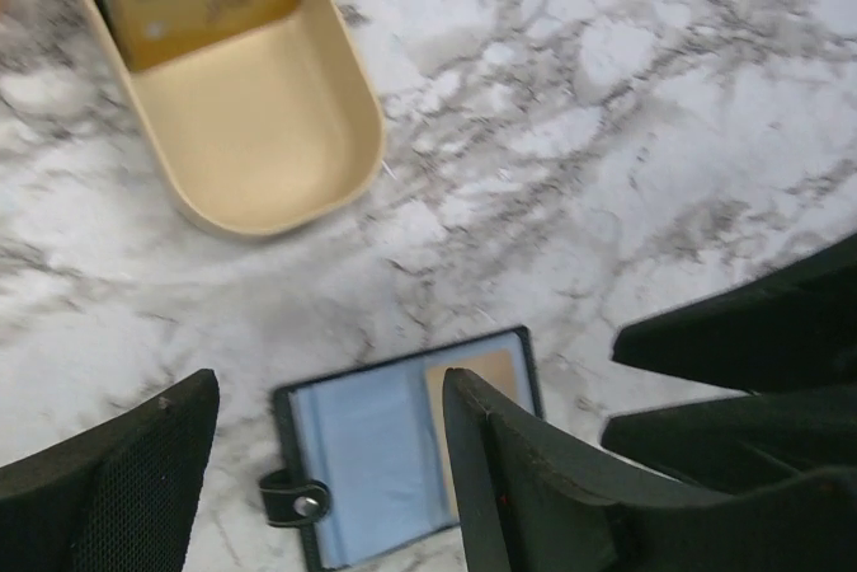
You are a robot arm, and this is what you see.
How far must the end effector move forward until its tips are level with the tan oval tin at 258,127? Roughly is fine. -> Around 17 cm forward.
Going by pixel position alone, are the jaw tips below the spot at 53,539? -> No.
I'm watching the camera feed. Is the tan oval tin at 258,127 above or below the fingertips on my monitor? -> In the picture, the tan oval tin at 258,127 is above the fingertips.
